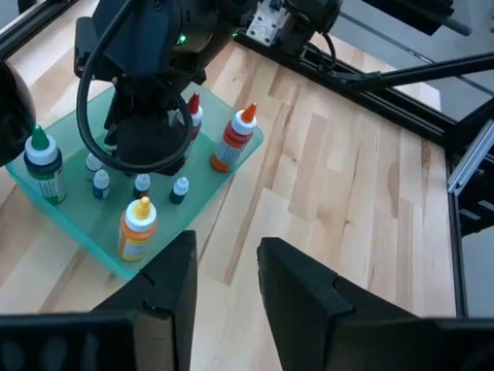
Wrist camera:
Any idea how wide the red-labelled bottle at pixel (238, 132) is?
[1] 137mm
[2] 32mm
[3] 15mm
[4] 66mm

2

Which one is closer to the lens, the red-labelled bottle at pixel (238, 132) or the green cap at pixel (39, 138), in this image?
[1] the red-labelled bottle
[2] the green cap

2

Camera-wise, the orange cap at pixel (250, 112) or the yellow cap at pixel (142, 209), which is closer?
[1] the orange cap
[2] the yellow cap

2

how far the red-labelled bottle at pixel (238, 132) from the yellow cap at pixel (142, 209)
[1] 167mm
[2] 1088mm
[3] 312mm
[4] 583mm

1

